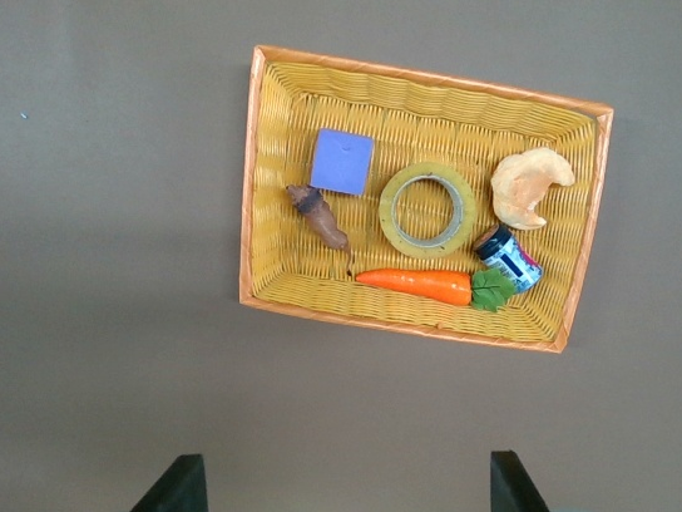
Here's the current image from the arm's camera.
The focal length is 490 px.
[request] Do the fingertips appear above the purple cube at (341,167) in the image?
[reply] No.
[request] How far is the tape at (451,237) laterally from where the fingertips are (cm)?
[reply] I'd say 9.7 centimetres to the right.
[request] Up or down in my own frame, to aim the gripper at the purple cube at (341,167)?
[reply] To aim directly at the purple cube at (341,167), the end effector must shift, in its own frame, up.
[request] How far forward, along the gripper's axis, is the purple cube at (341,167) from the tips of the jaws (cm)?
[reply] 38.6 centimetres or so.
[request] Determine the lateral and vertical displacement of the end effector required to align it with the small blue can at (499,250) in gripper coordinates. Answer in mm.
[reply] Move 153 millimetres to the right and 51 millimetres up.
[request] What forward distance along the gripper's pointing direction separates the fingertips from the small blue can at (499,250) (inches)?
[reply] The small blue can at (499,250): 16.2 inches.
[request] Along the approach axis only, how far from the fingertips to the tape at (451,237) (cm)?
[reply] 41.1 centimetres or so.
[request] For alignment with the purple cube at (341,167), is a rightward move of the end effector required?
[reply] no
